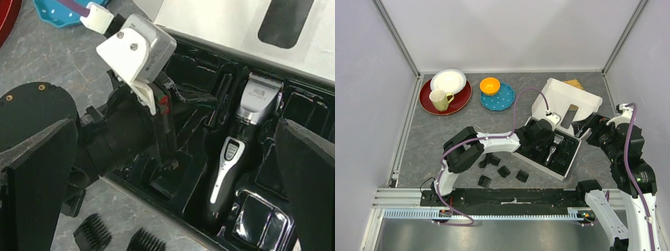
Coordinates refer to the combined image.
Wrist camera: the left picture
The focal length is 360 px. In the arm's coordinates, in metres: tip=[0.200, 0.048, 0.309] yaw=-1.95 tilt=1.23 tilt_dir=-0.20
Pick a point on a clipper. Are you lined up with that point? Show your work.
Clipper: pixel (241, 140)
Spot straight below the gripper: (289, 165)
Offset right in the picture ≈ -0.050 m
Offset up in the picture ≈ 0.030 m
Picture right, in the arm's axes = (cos(yaw), sin(yaw)) = (cos(-1.95), sin(-1.95)) = (-0.370, -0.929)
Picture up, in the arm's axes = (-sin(yaw), cos(yaw)) = (0.929, -0.370)
Move = offset right × picture right + offset up × picture up = -0.050 × (-0.370, -0.929) + 0.030 × (0.929, -0.370) = (0.046, 0.035) m
Goal = tip + move = (0.200, 0.048) + (0.046, 0.035) = (0.246, 0.083) m
Distance to move = √(0.046² + 0.035²) = 0.058 m
Lined up (within 0.02 m)? 0.058 ≥ 0.02, so no
